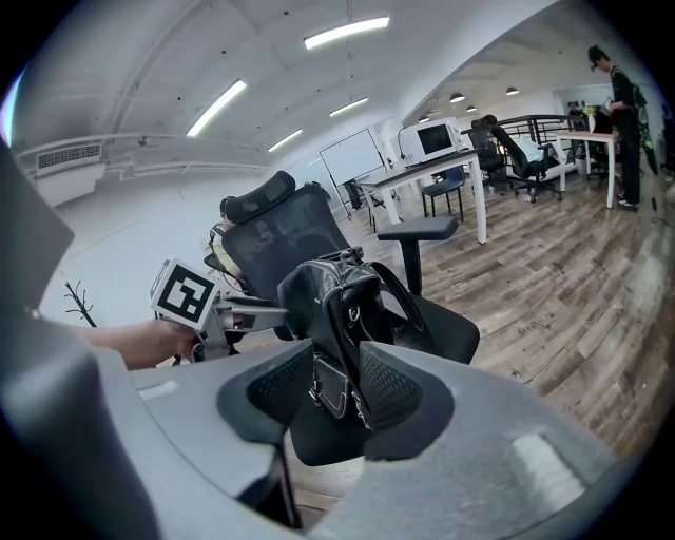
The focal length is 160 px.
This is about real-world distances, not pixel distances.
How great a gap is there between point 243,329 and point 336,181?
361.8 cm

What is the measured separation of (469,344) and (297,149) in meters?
5.690

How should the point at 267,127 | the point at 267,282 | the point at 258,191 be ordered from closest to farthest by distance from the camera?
the point at 267,282 < the point at 258,191 < the point at 267,127

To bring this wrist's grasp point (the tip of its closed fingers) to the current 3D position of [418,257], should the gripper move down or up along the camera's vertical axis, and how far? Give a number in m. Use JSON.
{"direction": "up", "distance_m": 0.078}

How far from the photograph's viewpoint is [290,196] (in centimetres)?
68.2

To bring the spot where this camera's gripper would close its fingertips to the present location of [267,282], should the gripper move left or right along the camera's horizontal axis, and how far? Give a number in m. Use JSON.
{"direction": "left", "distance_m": 0.274}

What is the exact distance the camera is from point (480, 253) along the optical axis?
99.8cm

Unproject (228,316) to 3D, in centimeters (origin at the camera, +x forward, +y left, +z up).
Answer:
(18.8, 15.1, -6.9)

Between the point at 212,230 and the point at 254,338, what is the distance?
1104 mm

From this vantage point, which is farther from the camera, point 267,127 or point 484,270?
point 267,127

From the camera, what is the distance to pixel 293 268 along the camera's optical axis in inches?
24.66

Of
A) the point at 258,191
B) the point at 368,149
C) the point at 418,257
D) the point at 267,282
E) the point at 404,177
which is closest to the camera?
the point at 418,257

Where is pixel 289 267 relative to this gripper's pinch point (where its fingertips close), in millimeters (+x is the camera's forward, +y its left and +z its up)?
(518, 190, 50)

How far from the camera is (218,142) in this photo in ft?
9.256

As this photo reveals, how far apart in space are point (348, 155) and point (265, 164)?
10.297ft

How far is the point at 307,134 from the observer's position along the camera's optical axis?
3993 millimetres

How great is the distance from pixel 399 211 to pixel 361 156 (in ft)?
4.929

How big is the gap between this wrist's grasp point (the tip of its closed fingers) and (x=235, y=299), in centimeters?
21.0

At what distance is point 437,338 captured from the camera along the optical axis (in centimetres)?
30.8

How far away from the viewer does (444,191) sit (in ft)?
4.247

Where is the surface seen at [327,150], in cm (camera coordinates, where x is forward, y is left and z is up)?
(295.1, 23.7, 247.7)

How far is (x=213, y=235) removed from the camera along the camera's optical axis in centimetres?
109.0

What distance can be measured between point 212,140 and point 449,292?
514.7 cm

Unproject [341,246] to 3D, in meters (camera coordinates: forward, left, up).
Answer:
(0.663, -0.011, 0.085)

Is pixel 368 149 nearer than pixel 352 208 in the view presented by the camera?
Yes

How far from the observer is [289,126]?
3.666 meters
